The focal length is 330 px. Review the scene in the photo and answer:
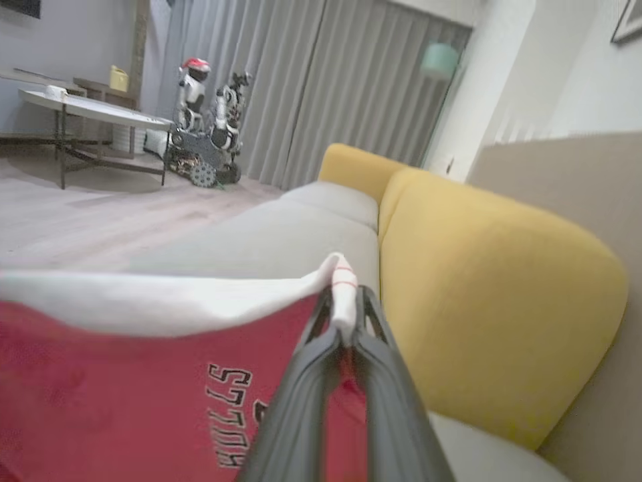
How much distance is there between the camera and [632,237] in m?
0.534

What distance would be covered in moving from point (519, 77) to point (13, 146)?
3.220 metres

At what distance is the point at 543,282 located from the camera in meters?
0.465

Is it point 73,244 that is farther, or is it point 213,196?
point 213,196

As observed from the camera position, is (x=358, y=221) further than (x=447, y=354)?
Yes

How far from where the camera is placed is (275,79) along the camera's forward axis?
362.0 cm

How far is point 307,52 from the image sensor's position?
3.502 m

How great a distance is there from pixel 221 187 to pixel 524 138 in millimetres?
2388

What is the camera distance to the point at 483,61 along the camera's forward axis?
7.293ft

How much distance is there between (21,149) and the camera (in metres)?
2.431

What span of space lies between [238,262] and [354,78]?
325.0 centimetres

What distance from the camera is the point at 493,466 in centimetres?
38.6

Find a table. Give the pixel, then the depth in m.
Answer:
[97,114], 1.890 m

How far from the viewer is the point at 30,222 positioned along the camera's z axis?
57.45 inches

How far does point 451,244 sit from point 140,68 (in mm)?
3523

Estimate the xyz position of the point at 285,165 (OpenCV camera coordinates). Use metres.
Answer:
(-0.384, -0.834, 3.806)

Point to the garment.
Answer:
(82, 374)

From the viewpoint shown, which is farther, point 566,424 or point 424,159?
point 424,159

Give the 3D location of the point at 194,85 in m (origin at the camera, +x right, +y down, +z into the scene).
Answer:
(-1.239, -1.524, 3.445)
